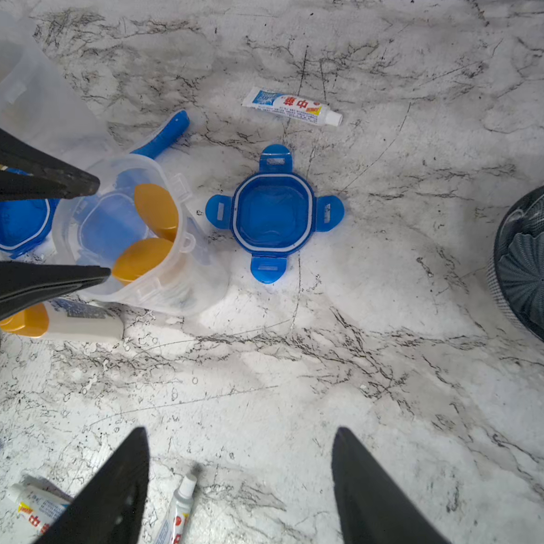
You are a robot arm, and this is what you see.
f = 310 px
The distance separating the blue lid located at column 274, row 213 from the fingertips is 24.4 cm.
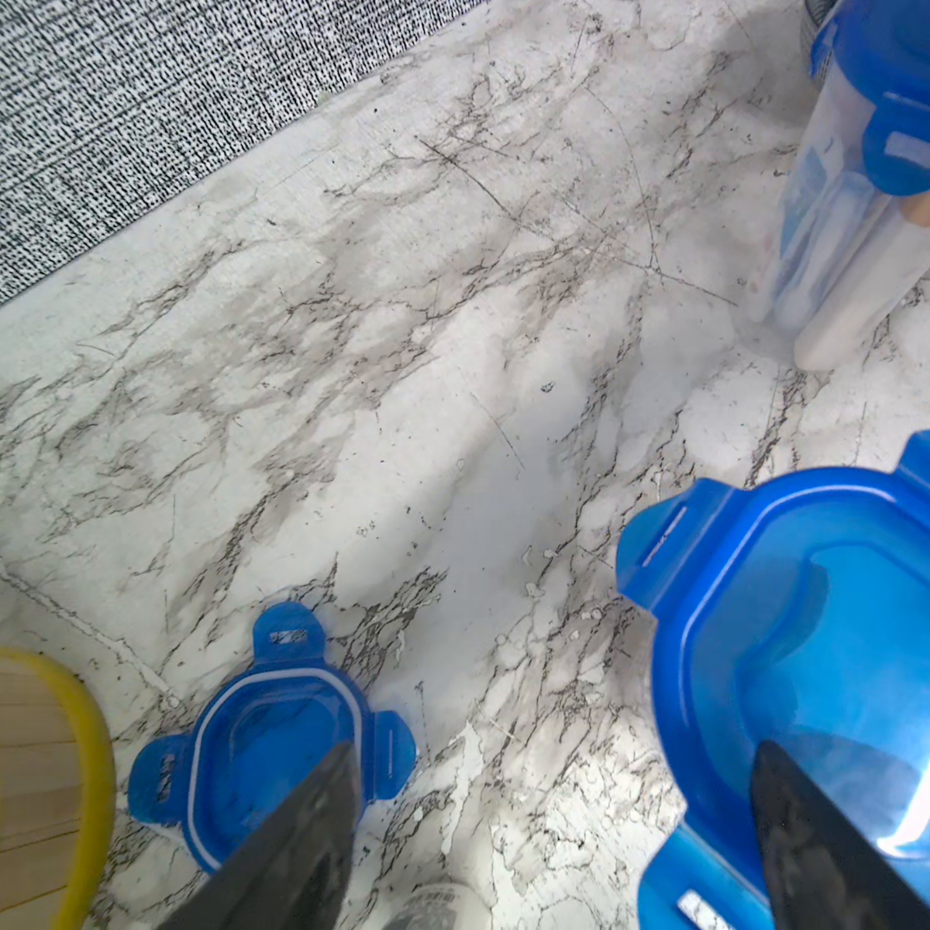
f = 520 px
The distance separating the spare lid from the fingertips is 18.7 cm.
